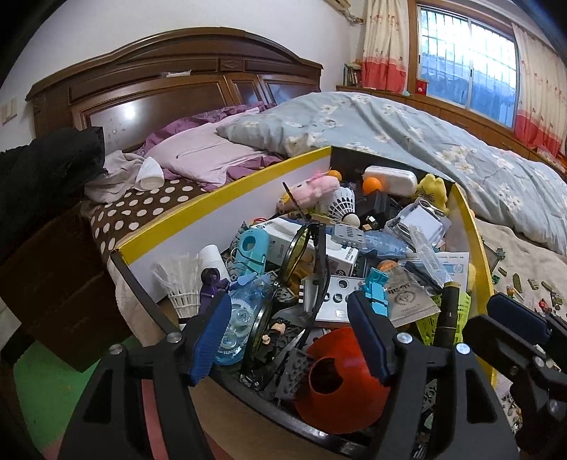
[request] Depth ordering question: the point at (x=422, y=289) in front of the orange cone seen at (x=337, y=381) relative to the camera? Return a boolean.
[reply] false
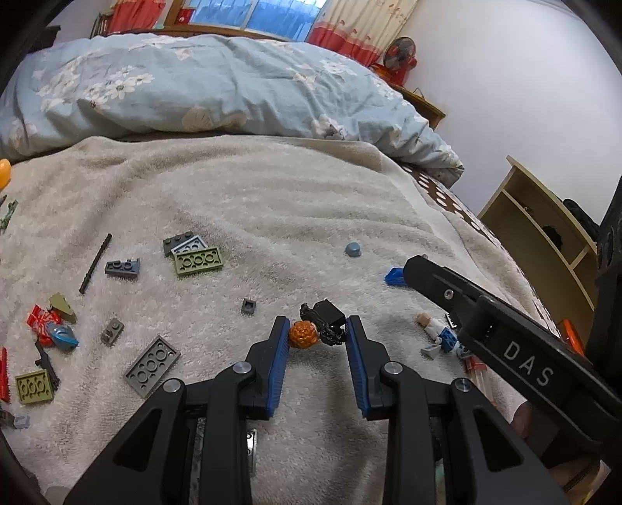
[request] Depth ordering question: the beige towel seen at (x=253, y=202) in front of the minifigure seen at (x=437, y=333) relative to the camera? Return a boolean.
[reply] false
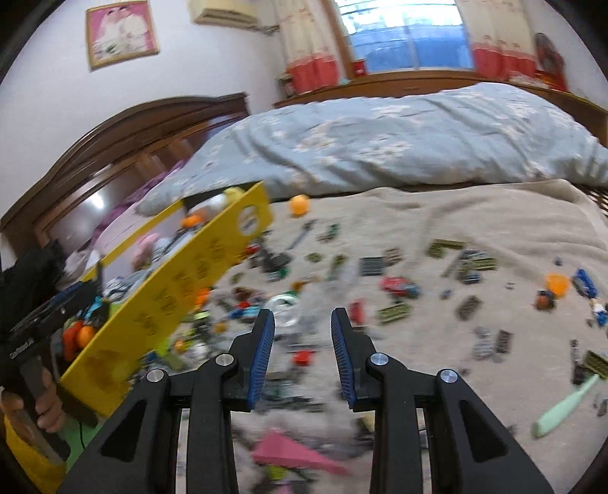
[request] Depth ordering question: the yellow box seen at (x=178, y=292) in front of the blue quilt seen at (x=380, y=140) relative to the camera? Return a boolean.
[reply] true
